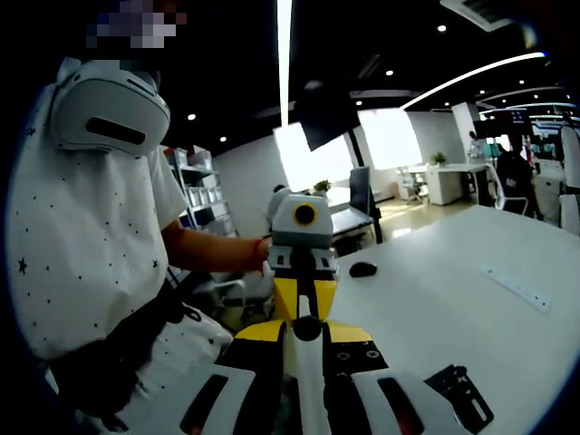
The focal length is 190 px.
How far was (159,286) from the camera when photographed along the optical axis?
19.1 cm

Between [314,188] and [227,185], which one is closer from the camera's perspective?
[314,188]

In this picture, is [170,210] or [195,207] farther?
[195,207]

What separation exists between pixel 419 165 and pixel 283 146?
12.258 ft

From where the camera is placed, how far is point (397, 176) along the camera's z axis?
451.4cm

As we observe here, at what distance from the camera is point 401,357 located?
0.937 ft

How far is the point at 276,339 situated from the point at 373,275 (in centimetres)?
60.2

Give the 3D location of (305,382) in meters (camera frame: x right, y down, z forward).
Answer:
(0.013, 0.304, 0.304)

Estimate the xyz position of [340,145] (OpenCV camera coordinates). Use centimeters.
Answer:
(98.5, -209.6, 422.8)

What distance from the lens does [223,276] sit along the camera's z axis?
1.493 meters

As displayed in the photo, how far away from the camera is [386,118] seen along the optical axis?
4184 mm

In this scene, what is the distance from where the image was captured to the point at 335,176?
4366 mm

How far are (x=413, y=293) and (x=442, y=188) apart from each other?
12.657ft

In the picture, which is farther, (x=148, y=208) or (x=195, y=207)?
(x=195, y=207)

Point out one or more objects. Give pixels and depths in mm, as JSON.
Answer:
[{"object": "computer mouse", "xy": [363, 269], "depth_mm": 636}]

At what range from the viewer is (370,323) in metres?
0.414

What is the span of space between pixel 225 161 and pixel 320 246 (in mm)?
4752

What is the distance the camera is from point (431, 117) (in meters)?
4.067
